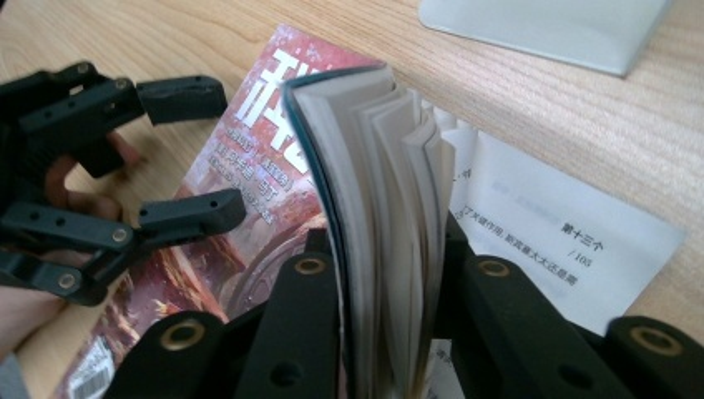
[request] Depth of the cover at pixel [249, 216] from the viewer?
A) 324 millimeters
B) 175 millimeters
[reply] B
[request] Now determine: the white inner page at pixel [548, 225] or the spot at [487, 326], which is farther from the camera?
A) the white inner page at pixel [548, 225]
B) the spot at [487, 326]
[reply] A
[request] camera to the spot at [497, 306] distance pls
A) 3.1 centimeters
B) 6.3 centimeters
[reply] B
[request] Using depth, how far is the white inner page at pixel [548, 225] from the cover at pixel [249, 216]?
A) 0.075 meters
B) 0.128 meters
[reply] B
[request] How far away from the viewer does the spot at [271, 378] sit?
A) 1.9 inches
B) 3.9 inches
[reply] A
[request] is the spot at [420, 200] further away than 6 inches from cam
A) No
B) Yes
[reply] A
